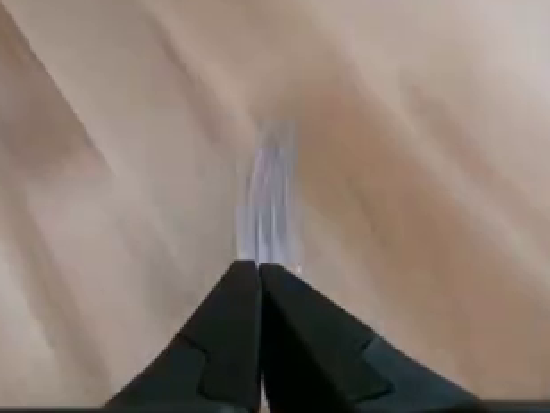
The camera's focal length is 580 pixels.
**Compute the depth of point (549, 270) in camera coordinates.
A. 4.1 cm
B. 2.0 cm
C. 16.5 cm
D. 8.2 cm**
C.

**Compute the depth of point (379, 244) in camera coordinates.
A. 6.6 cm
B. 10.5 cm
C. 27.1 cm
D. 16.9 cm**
D.

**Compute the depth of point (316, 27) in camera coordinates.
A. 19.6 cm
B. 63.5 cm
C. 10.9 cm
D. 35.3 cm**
A.

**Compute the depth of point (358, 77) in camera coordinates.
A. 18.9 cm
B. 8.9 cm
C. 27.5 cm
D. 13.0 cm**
A.

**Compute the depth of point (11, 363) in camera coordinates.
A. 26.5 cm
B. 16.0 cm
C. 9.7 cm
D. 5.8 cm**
B.

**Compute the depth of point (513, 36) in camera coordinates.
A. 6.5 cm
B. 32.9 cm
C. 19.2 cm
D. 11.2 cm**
C.

